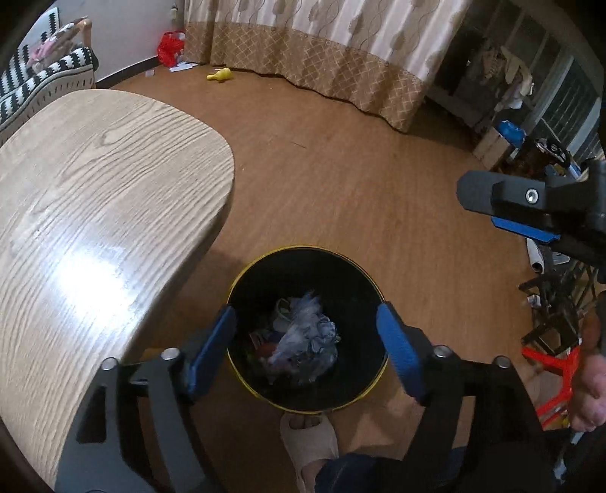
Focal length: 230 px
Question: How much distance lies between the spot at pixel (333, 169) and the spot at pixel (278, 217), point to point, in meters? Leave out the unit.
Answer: 0.365

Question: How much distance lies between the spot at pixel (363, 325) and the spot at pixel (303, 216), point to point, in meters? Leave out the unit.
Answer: 0.435

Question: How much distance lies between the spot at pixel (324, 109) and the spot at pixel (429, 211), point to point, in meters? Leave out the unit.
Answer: 0.851

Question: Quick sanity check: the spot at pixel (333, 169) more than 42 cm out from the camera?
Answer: Yes

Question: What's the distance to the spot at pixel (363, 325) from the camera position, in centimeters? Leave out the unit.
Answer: 39.7

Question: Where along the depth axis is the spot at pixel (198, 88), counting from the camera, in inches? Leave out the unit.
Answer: 43.7

